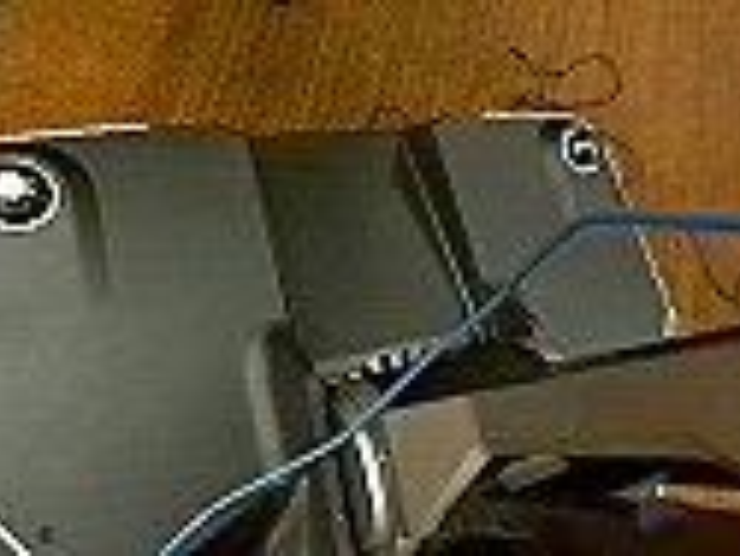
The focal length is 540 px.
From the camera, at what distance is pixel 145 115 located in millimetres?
742

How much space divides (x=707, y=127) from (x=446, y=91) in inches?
22.36

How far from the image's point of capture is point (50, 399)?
36.8cm

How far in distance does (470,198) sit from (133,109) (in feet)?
1.599

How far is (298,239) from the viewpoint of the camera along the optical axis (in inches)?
19.18

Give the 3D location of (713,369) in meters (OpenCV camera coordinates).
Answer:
(0.094, 0.025, 0.143)

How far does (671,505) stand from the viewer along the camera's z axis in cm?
18.6

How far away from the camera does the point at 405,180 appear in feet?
1.827

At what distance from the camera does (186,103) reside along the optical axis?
30.10 inches

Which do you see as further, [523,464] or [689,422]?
[523,464]

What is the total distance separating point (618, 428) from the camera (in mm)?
178

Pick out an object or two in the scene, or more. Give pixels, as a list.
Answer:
- blue cable (482, 316)

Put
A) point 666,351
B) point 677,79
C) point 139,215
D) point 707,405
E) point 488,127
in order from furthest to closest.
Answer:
point 677,79 > point 488,127 > point 139,215 > point 666,351 > point 707,405

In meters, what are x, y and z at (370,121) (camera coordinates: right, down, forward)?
(0.000, -0.259, 0.886)

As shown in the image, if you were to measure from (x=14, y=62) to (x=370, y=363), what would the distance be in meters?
0.621

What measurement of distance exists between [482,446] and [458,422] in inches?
0.67

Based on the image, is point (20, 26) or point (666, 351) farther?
point (20, 26)

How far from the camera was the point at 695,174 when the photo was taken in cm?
102.7
